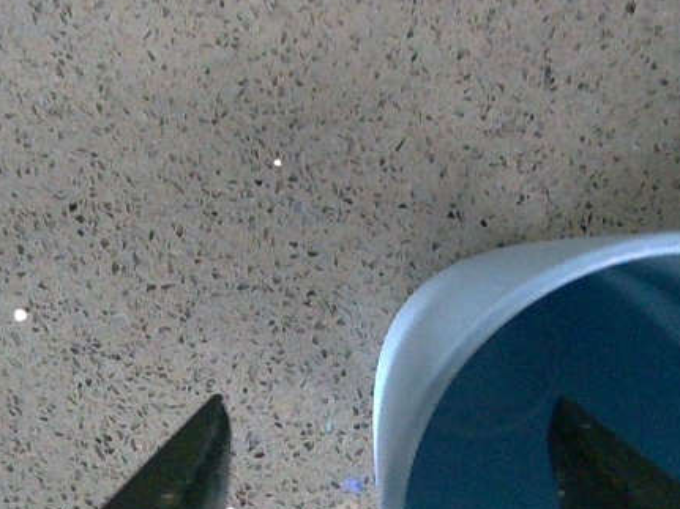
Looking through the camera, the spot at pixel [515, 120] is about 18.3 centimetres away.
In the real scene, the spot at pixel [450, 52] and the spot at pixel [51, 122] are separated by 11.5 centimetres, point to point.
The spot at pixel [37, 33] sits 17.9 centimetres from the camera.
The direct distance between the spot at pixel [657, 211] and the spot at pixel [272, 438] works out to 13.1 centimetres.
From the lens, the spot at pixel [51, 122] is about 17.9 centimetres away.
The depth at the spot at pixel [265, 475] is 18.5 centimetres.
From the viewpoint of this photo, the spot at pixel [272, 438] is 18.5 centimetres away.
